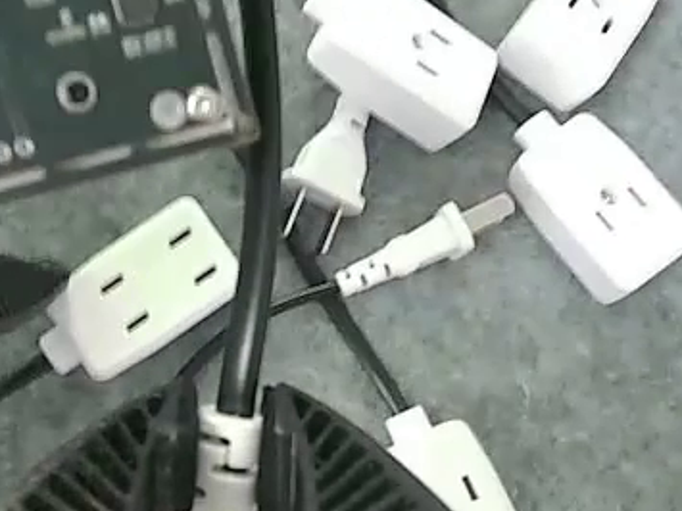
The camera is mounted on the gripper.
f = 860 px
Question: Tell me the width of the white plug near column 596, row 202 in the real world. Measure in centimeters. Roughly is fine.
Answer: 3 cm

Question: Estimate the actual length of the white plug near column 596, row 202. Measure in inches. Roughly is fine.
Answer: Best guess, 2 in.

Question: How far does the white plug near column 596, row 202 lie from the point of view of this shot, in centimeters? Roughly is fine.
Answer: The depth is 24 cm.

